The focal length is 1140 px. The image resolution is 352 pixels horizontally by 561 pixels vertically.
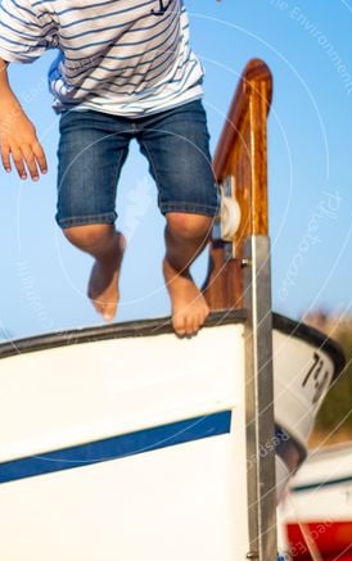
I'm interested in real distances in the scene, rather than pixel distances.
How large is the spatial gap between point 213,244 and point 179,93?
0.70m

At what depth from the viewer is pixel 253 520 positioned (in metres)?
2.87

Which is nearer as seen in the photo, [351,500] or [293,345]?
[293,345]

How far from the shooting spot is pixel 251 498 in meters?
2.87

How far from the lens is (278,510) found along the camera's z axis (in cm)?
298

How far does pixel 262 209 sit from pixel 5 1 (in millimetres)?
837

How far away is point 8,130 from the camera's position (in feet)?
7.63

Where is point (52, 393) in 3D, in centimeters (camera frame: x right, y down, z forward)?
(-32, 29, 290)

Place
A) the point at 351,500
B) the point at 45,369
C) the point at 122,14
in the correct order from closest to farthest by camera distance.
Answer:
the point at 122,14, the point at 45,369, the point at 351,500

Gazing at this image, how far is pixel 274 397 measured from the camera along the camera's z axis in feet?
9.63

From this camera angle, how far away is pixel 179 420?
9.38 feet

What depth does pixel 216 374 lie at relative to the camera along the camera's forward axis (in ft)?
9.33

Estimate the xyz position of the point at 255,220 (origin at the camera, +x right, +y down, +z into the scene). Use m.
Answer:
(0.20, -0.15, 2.85)

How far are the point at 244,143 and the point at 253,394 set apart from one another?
637mm

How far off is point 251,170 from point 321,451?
4114 mm

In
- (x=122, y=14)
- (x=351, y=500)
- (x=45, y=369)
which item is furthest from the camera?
(x=351, y=500)

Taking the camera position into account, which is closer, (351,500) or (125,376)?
(125,376)

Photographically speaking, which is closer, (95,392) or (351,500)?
(95,392)

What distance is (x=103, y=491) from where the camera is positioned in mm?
2897

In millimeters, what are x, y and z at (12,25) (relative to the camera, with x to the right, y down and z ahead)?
(-354, -553, 2433)

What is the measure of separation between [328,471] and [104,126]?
4084 millimetres

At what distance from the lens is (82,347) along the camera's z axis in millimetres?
2861

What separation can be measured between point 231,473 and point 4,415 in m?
0.60
